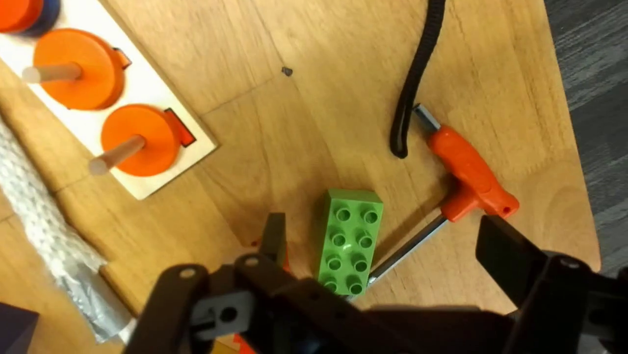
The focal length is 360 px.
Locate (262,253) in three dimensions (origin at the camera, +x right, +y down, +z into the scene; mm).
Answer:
(-18, 25, 122)

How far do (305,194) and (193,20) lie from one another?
0.11m

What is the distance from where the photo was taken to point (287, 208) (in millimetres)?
220

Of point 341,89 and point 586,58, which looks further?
point 586,58

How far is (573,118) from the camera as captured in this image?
1196 millimetres

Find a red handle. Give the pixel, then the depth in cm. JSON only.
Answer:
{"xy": [466, 172], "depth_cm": 20.7}

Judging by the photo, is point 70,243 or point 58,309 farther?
point 58,309

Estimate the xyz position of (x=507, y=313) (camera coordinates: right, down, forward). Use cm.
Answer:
(14.2, 9.9, 26.6)

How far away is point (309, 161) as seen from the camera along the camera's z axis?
21.2 centimetres

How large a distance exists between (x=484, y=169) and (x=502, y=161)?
1.04 inches

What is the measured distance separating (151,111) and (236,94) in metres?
0.04

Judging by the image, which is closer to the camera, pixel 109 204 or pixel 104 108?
pixel 104 108

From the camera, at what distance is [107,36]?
170mm

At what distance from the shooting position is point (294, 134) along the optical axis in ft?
0.68

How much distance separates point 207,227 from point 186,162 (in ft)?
0.15

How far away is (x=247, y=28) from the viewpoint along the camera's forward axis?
0.19 meters

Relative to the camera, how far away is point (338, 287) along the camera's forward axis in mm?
214

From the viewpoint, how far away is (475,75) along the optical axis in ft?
0.68

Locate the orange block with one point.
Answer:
(244, 342)
